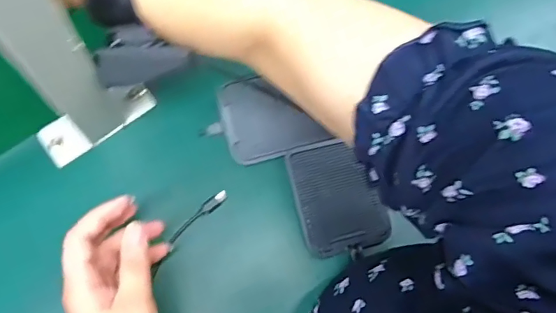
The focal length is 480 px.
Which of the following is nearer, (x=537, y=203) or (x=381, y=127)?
(x=537, y=203)

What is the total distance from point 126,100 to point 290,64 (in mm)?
215

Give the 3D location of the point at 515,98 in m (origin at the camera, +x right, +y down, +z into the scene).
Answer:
(0.101, -0.025, 0.206)

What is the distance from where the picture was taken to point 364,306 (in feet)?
0.914

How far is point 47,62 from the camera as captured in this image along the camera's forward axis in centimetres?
30.5

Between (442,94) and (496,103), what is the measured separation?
2.4 cm

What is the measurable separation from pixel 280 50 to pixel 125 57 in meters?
0.124

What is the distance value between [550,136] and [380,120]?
0.077 metres

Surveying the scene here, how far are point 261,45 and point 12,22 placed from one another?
0.140 meters

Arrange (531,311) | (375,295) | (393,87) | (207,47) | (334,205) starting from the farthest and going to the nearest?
(334,205) → (207,47) → (375,295) → (393,87) → (531,311)

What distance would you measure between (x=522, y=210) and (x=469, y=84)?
62mm

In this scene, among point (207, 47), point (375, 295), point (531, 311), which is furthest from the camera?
point (207, 47)

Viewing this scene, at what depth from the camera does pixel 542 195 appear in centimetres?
18.4

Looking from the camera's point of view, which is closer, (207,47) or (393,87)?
(393,87)

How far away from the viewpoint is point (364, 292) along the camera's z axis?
0.286 m

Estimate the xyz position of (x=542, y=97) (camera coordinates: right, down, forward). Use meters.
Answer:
(0.110, -0.025, 0.201)

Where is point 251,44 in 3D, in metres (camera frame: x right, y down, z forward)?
(-0.017, -0.072, 0.311)

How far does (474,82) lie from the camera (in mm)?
218

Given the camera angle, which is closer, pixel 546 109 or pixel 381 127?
pixel 546 109

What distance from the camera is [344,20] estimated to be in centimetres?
28.9

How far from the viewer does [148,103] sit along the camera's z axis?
1.489ft

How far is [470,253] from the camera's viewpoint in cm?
19.8

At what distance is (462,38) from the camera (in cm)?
23.8
